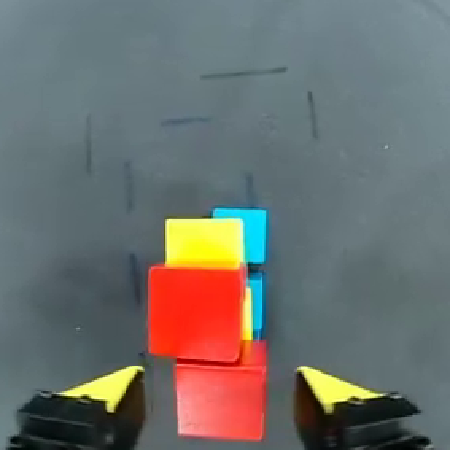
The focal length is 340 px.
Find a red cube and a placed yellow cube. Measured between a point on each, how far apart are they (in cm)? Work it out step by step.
Red cube: at (196, 302), depth ≈ 10.3 cm
Placed yellow cube: at (204, 242), depth ≈ 13.3 cm
Offset in the image plane ≈ 1.9 cm
Depth offset = 13.3 − 10.3 = 3.0 cm
Straight-line distance = √(offset in the image plane² + depth offset²) = √(1.9² + 3.0²) = 3.6 cm
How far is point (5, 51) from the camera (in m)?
0.236
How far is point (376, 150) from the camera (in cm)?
20.7
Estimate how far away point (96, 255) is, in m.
0.231
